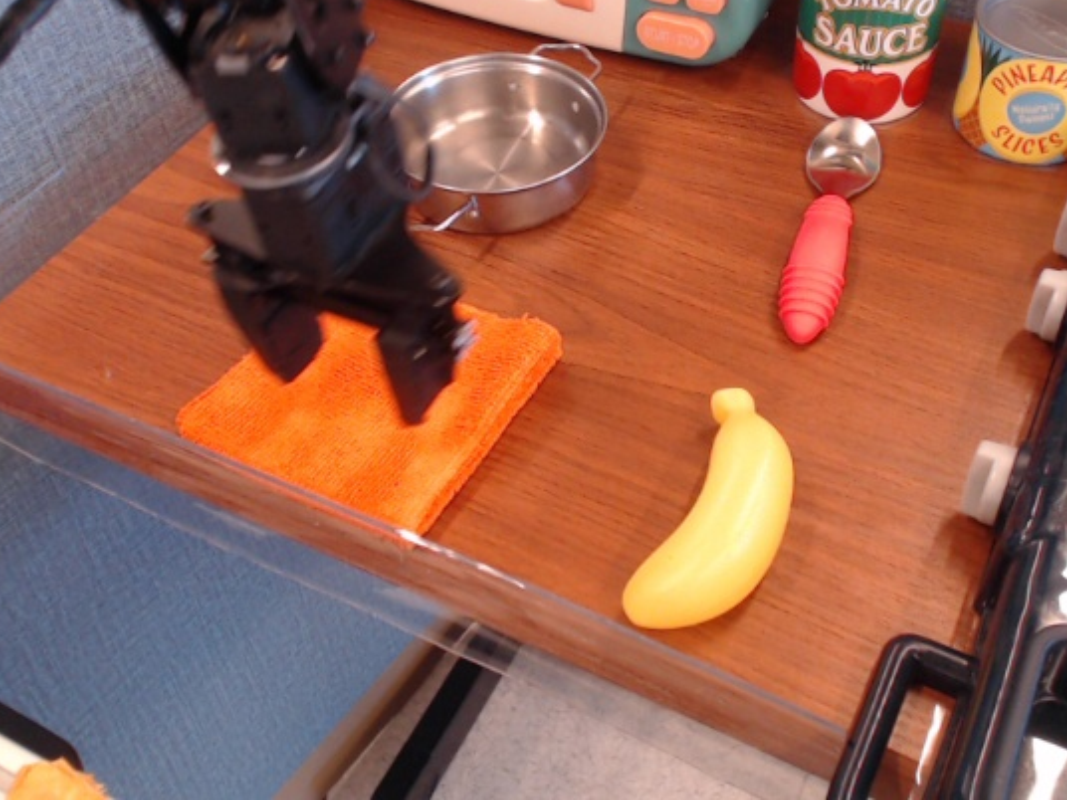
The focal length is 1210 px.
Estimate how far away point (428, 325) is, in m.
0.380
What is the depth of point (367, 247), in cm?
38.0
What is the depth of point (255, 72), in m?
0.317
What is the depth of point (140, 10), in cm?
30.8
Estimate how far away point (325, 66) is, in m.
0.322
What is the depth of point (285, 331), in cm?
42.2
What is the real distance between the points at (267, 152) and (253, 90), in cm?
2.2
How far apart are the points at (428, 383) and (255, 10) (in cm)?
13.7
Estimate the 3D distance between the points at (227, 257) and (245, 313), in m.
0.020
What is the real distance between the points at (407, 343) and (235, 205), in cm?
7.9
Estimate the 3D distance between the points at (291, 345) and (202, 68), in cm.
13.3
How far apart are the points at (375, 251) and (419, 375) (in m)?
0.041
